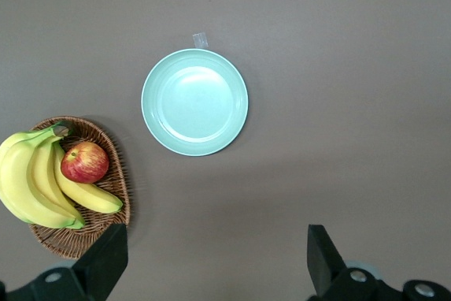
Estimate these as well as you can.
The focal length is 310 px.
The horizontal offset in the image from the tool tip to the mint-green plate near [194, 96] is 7.4 cm to the left.
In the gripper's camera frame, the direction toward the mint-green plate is up.
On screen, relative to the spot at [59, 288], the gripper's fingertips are higher.
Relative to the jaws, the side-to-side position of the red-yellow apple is 25.4 cm to the left.
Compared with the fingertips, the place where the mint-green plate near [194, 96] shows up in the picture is higher.
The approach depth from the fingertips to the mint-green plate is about 42.3 cm.
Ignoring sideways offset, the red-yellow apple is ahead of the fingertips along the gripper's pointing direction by 36.0 cm.
